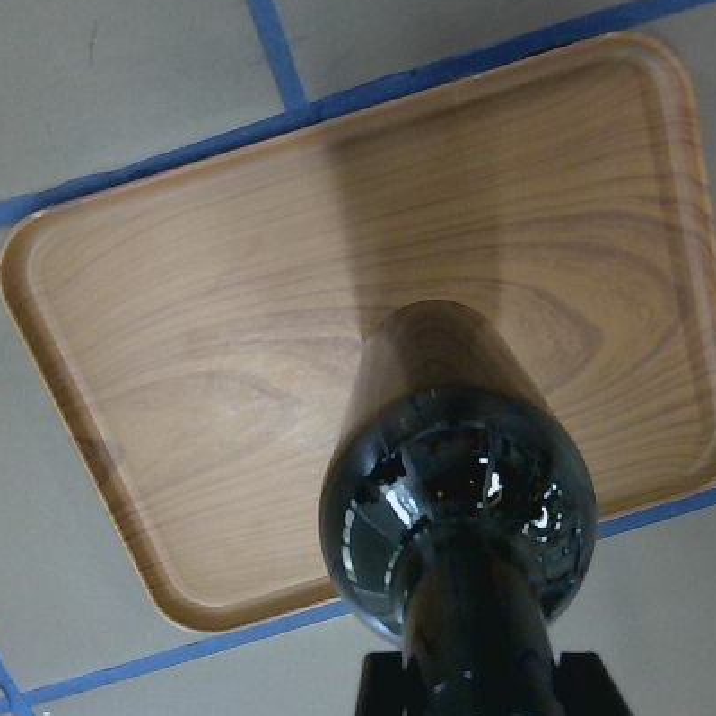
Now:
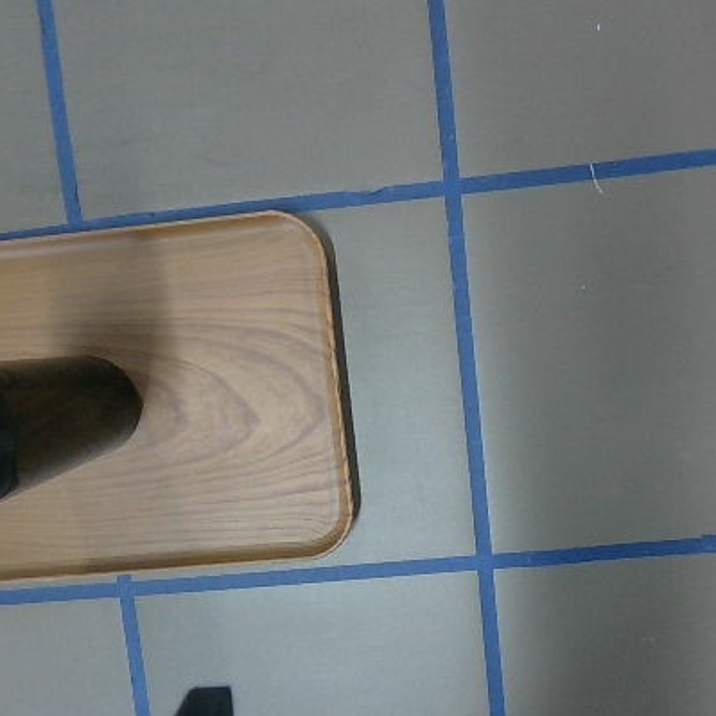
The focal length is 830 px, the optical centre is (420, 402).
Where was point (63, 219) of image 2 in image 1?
[278, 107]
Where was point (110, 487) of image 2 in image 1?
hidden
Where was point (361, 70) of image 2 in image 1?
out of view
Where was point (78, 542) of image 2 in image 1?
hidden
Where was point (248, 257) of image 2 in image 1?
[567, 111]
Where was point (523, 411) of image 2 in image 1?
out of view
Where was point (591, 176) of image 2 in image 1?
out of view
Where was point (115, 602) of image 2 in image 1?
hidden
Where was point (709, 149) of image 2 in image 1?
out of view
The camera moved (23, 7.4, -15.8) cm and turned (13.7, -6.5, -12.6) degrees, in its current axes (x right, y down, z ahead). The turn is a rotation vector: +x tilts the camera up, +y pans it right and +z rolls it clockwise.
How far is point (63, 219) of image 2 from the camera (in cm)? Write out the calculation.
Match in image 1: (278, 107)
Lens distortion: small
Without the rotation = (278, 107) rotated by (-13.7, 6.5, 12.6) degrees = (421, 305)
Shift in x = 421 − 63 = 358 px
Pixels from centre = 421 − 420 = 1 px
Depth = (focal length × move right − pixels from centre × move ahead) / shift = (830 × 23 − 1 × (-15.8)) / 358 = (19090 − (-15.8)) / 358 = 19105.8 / 358 = 53.4 cm
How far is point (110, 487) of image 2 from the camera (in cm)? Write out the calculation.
Match in image 1: hidden, so can't triangulate
Estimated depth ≈ 54.9 cm
